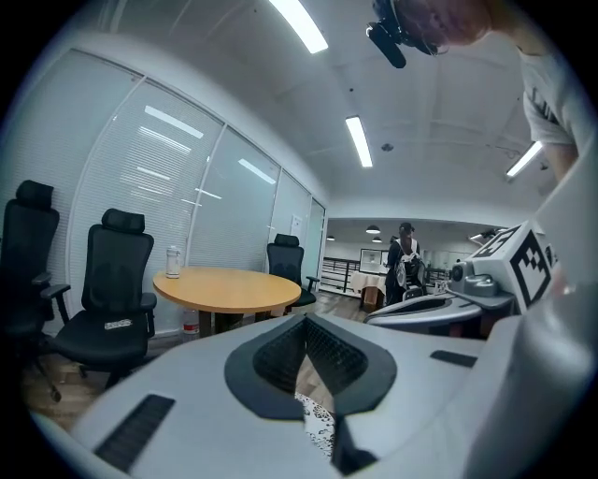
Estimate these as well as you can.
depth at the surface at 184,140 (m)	0.95
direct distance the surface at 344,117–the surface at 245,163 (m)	2.06
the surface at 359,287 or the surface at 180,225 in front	surface at 180,225
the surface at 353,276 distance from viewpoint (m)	2.55
